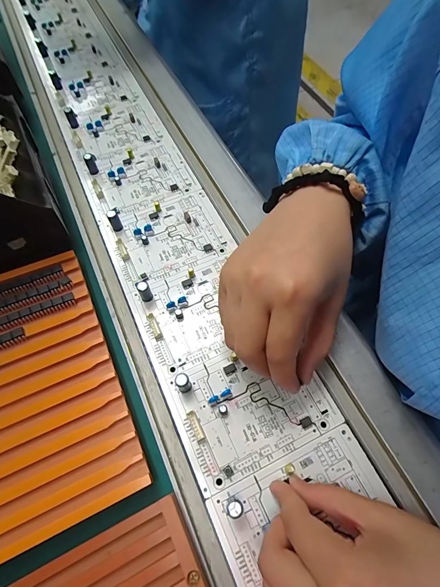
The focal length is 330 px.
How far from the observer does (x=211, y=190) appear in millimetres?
337

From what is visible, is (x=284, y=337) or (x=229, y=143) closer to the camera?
(x=284, y=337)

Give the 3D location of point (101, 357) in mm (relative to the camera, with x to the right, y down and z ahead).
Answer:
(-81, 44, 227)

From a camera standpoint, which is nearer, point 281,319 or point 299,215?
point 281,319

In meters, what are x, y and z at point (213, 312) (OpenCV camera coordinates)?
(-0.006, 0.016, 0.281)

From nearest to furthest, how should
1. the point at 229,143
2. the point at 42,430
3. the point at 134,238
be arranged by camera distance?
the point at 42,430
the point at 134,238
the point at 229,143

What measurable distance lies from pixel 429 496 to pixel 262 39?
0.71 meters

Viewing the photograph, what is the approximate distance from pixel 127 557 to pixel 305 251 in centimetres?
20.0

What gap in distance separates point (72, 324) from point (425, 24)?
0.937 ft

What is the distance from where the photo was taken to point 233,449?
23.2 cm

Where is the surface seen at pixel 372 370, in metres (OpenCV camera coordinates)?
(0.114, 0.058, 0.247)

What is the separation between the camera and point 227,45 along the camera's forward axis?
1.917 ft

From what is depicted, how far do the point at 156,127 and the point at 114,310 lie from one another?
0.24m

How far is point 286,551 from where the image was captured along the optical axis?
6.72 inches

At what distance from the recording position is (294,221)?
206 mm

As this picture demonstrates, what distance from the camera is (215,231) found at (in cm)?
32.1

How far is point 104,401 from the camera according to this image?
0.696ft

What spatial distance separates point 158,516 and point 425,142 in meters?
0.27

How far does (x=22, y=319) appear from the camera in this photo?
236 mm

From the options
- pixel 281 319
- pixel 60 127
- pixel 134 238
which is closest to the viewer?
pixel 281 319

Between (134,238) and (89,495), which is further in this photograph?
(134,238)

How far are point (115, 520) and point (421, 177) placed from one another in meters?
0.28

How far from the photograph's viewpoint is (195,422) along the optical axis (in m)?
0.24
